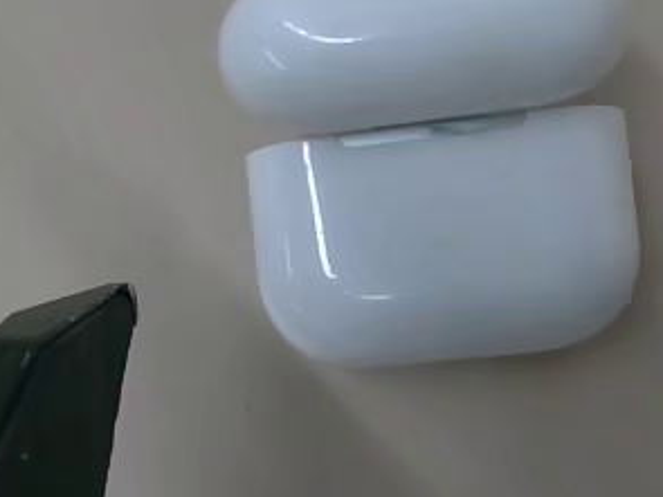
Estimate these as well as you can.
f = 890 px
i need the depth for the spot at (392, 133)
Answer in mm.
106 mm
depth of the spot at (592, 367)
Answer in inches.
4.5 in
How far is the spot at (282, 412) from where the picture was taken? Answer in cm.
11.9 cm
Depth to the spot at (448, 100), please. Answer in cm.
10.2 cm
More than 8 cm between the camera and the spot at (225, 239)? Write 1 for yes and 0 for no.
1
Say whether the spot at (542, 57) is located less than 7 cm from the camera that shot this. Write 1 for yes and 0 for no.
0
